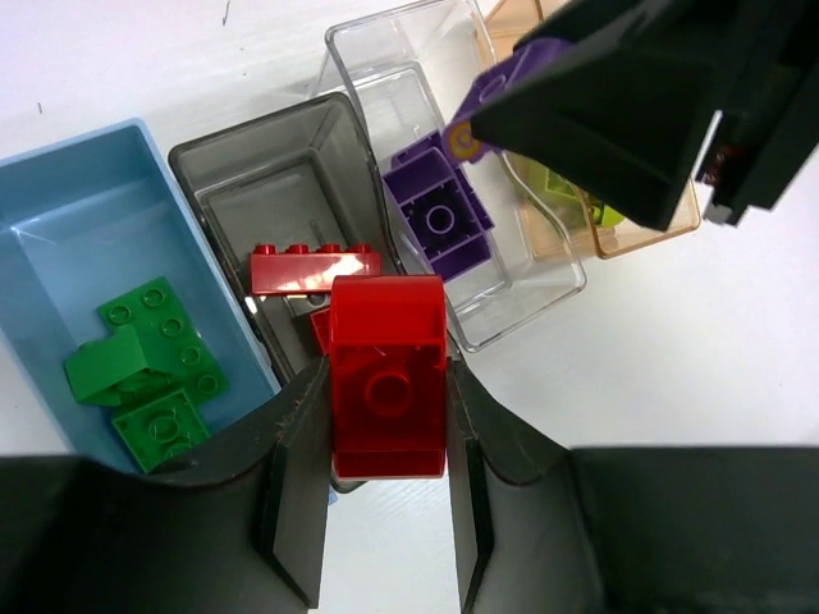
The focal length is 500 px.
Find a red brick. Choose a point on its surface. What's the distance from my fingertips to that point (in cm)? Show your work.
Where the fingertips would meet: pixel (391, 370), depth ≈ 14.9 cm
Red brick: pixel (388, 377), depth ≈ 13.6 cm
Forward = object depth − fingertip depth = 13.6 − 14.9 = -1.3 cm
Right of the fingertips ≈ 0.0 cm
Down from the fingertips ≈ 0.0 cm
Distance = √(forward² + right² + down²) = √((-1.3)² + 0.0² + 0.0²) = 1.3 cm
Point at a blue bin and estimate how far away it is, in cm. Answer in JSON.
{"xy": [77, 218], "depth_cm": 23.4}
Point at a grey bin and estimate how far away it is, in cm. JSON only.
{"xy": [243, 179], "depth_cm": 26.3}
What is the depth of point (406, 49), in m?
0.292
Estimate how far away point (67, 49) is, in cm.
23.6
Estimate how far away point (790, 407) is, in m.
0.414
